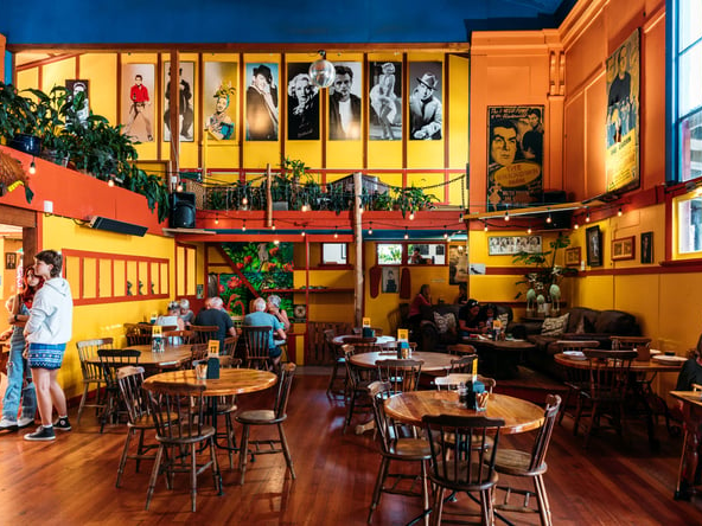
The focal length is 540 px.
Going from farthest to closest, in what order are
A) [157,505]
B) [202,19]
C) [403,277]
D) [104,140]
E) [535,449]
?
1. [403,277]
2. [202,19]
3. [104,140]
4. [157,505]
5. [535,449]

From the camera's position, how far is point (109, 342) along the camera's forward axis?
6358mm

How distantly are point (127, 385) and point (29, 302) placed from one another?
7.07ft

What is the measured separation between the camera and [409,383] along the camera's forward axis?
4929mm

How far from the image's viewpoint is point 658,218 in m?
6.50

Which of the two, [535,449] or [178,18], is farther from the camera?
[178,18]

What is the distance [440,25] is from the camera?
30.6 ft

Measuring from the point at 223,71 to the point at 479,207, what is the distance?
8141mm

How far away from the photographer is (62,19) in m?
9.12

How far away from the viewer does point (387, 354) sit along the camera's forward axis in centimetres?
600

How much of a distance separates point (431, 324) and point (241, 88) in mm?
8532

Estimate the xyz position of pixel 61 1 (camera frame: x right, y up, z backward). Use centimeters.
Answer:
(-488, 440, -912)

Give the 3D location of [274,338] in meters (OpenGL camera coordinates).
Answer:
(-1.13, -1.12, -8.00)

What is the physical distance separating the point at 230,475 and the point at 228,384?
872 mm

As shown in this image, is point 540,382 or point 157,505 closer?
point 157,505

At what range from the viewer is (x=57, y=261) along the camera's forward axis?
5.39 m

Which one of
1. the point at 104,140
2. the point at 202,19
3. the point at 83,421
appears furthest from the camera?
the point at 202,19

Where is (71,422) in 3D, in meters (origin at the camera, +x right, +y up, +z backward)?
(-3.17, -1.81, -6.16)

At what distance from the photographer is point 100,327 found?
24.5 feet

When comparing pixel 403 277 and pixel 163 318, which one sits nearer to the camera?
pixel 163 318

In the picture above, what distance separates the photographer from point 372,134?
1418 centimetres

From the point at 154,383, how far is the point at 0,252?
859 cm

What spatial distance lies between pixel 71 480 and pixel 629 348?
6.11 m
